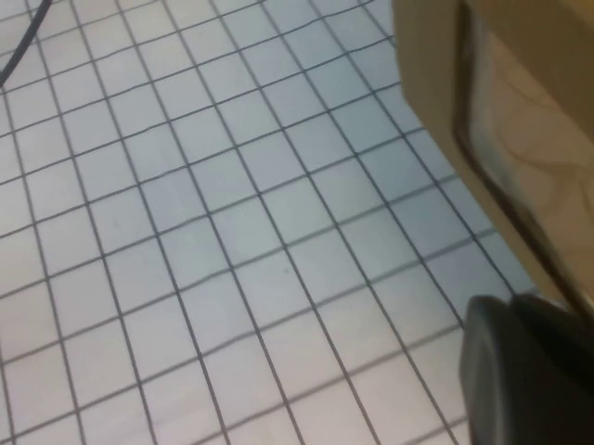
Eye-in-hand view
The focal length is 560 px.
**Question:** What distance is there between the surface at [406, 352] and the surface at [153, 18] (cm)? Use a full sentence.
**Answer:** The 3D distance between the surface at [406, 352] and the surface at [153, 18] comes to 39.1 centimetres.

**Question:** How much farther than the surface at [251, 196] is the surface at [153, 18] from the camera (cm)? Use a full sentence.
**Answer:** Subtracting the depth of the surface at [251, 196] from that of the surface at [153, 18] gives 11.3 centimetres.

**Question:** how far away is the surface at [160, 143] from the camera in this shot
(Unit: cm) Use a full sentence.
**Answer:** The camera is separated from the surface at [160, 143] by 45.7 centimetres.

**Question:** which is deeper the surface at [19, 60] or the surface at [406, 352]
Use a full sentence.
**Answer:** Depth comparison of the surface at [19, 60] and the surface at [406, 352]: the farther is the surface at [19, 60].

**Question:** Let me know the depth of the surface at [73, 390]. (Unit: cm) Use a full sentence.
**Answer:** The surface at [73, 390] appears at a camera distance of 35.7 centimetres.

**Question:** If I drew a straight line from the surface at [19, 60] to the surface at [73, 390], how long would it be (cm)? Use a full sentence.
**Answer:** From the surface at [19, 60] to the surface at [73, 390] it is 32.7 centimetres.

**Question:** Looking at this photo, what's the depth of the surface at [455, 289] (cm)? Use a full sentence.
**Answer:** The z-distance from the camera to the surface at [455, 289] is 37.2 centimetres.

